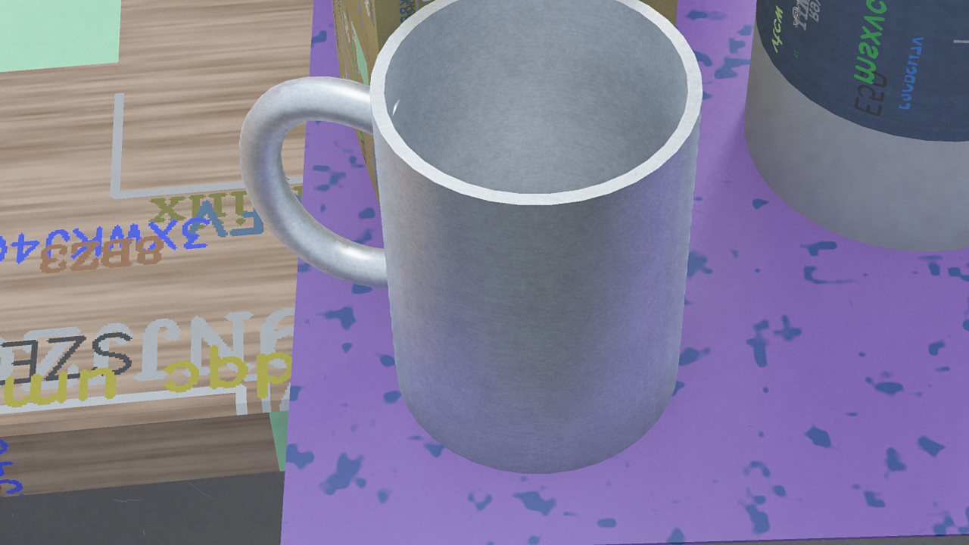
Tell me by how much point x=167, y=192 is farther from the camera than the mug near x=509, y=277. (in inches) Just the number.
=> 4.6
Checking: how far is point x=568, y=377 from my camera right now in inches? Just the number.
=> 16.3
Depth order question: does point x=391, y=185 come after point x=356, y=132 going away from the camera?
=> No
Give me the range from the camera to point x=517, y=331. (in inches) Just the number.
=> 15.8
Give the 3D distance separating point x=270, y=310 and the mug near x=509, y=277. (in inches) Just the number.
=> 4.2
